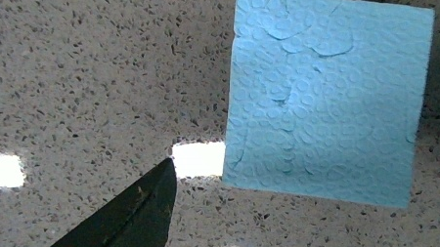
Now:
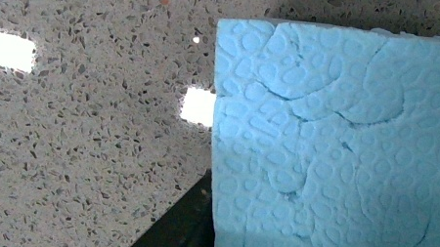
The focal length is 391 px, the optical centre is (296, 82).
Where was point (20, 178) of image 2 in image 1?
out of view
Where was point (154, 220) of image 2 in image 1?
on the gripper
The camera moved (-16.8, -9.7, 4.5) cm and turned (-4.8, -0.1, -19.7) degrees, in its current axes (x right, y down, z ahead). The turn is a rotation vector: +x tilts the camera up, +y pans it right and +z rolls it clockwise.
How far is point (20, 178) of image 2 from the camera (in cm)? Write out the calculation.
Match in image 1: out of view, so can't triangulate
Estimated depth ≈ 14.5 cm
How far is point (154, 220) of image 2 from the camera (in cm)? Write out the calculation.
Match in image 1: it moves with the camera, so can't triangulate
Estimated depth ≈ 7.3 cm
